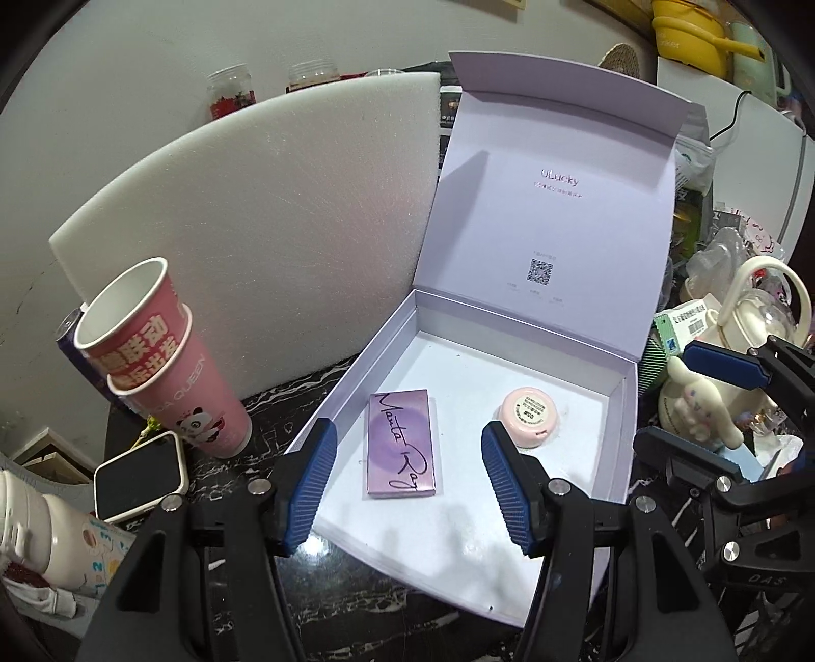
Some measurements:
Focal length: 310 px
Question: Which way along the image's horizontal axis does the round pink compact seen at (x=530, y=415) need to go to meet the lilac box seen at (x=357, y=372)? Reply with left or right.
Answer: left

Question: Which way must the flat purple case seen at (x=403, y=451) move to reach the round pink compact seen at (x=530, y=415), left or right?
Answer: right

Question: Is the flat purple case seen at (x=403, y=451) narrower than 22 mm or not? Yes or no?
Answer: no

